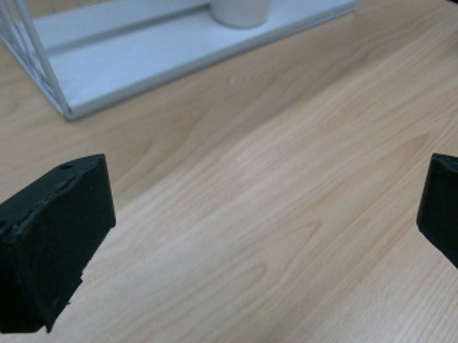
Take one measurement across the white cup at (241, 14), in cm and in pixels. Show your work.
Physical size ≈ 5.8 cm
Edge pixels: (212, 14), (266, 14)
Size in the image = 266 − 212 = 54 px
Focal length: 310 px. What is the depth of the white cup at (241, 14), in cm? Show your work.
Distance = focal length × physical size ÷ size in the image = 310 × 5.8 ÷ 54 = 33.3 cm
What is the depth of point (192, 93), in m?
0.28
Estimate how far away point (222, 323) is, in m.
0.16
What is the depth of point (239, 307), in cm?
16.5
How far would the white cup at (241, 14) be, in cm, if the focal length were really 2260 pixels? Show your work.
Distance = focal length × physical size ÷ size in the image = 2260 × 5.8 ÷ 54 = 242.7 cm
